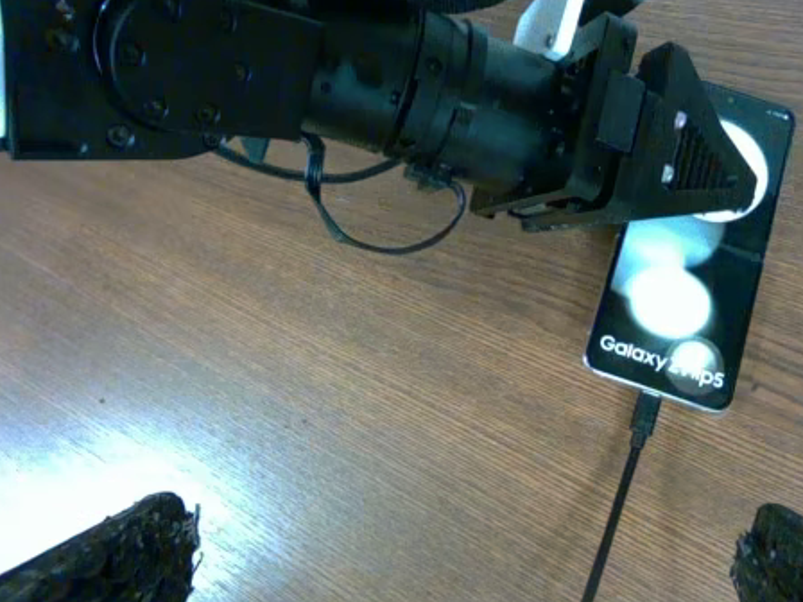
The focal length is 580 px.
Prompt: The black phone seen at 671,323 — how far ahead of the fingertips along the approach axis? Tell me briefly.
Response: About 18 centimetres along the axis.

Prompt: Operator check: the black phone seen at 671,323 left or right of TCP? Tell me briefly.
Response: Right!

